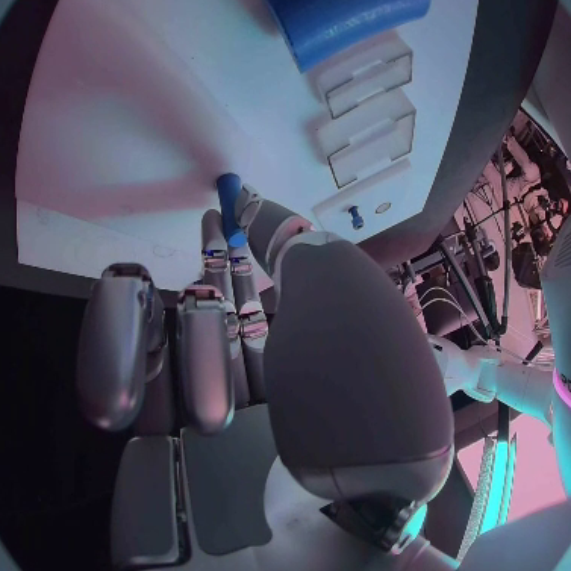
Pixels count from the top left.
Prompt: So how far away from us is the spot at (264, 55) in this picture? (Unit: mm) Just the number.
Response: 73

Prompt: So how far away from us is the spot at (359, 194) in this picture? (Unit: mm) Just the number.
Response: 196

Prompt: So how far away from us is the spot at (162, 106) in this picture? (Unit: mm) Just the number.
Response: 76

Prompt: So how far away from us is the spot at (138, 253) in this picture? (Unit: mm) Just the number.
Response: 171

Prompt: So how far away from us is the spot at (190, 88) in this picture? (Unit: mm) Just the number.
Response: 75

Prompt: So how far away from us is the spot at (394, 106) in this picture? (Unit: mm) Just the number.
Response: 96

